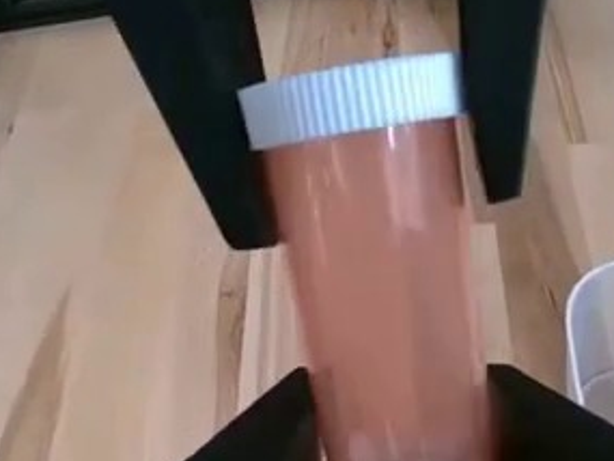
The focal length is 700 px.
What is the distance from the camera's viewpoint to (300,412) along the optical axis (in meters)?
0.085

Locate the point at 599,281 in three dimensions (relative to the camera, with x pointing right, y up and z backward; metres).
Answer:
(0.107, -0.018, -0.247)

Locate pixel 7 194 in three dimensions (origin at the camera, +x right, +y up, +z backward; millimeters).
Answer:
(-185, 21, -444)

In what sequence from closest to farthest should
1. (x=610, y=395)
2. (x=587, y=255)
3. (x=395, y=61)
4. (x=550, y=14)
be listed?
1. (x=395, y=61)
2. (x=610, y=395)
3. (x=587, y=255)
4. (x=550, y=14)

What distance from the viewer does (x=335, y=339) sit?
3.40 inches

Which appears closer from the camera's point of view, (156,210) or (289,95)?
(289,95)

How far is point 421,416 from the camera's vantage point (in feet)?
0.282

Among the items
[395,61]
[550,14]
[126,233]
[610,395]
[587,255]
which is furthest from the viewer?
[550,14]

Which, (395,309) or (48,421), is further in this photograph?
(48,421)

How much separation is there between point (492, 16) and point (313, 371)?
0.050 m

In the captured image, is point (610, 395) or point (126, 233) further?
point (126, 233)

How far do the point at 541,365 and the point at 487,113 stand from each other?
25.4 centimetres

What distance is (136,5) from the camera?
0.080 m

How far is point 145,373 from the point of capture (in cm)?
35.1

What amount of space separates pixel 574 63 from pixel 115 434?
32.7 cm

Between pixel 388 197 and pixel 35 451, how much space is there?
314 mm

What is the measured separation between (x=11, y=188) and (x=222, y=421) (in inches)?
8.68

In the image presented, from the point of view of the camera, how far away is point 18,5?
0.535 meters

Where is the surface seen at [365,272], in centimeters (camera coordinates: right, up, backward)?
(0.7, -0.5, -8.2)

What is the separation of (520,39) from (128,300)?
1.071 ft

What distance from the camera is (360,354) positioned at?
85mm

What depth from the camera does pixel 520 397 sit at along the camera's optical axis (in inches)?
3.46

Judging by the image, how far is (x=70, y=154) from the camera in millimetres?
455
